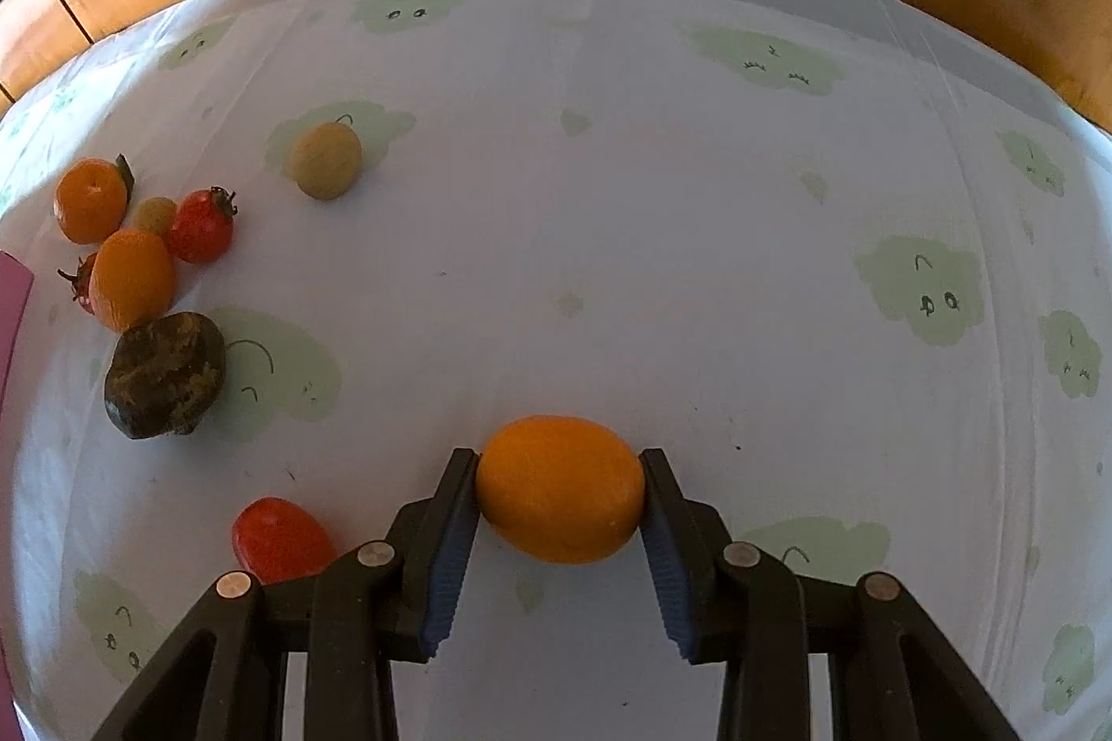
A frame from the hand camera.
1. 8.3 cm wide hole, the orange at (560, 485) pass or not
yes
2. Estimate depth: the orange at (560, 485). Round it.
about 10 cm
